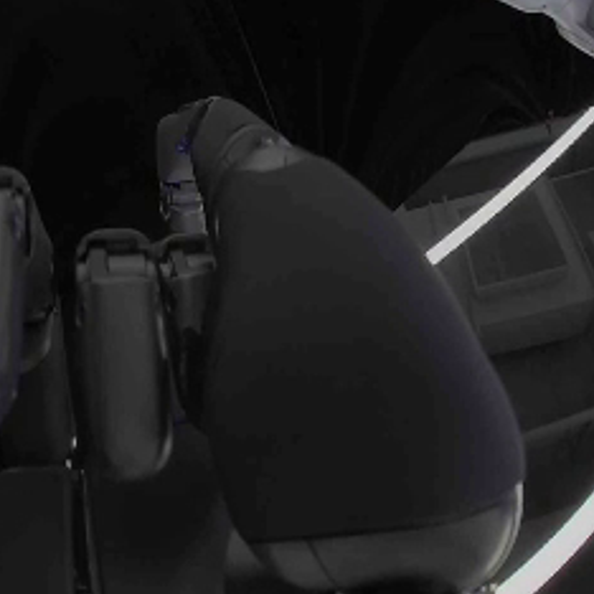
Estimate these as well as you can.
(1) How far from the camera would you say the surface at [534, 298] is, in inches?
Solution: Roughly 83.5 inches from the viewpoint.
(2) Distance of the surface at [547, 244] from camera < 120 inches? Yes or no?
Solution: yes
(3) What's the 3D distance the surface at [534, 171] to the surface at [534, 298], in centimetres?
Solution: 78.7 centimetres
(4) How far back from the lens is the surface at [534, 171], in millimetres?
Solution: 1670 millimetres from the camera.
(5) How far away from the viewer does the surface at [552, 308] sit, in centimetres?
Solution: About 206.5 centimetres.
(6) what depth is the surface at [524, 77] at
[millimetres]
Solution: Roughly 1041 millimetres from the viewpoint.
